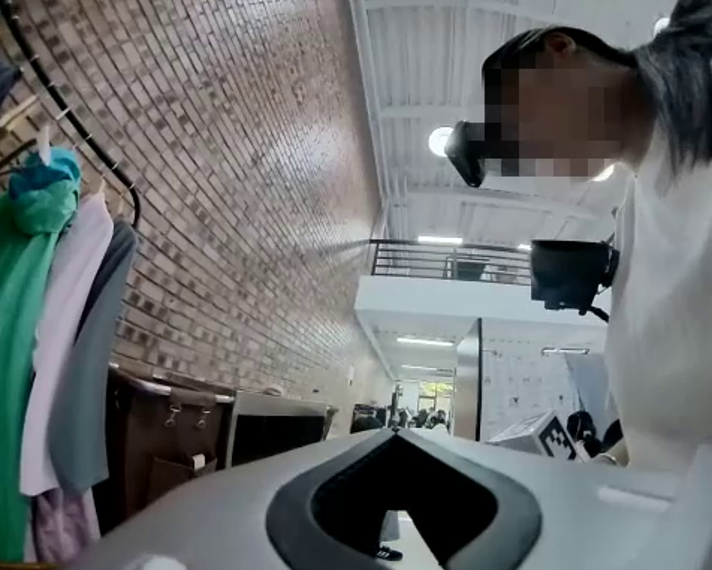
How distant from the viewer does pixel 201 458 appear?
1.535ft

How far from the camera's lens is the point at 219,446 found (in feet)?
1.75

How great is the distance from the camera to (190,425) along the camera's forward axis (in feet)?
1.60

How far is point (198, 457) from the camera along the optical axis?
18.24 inches
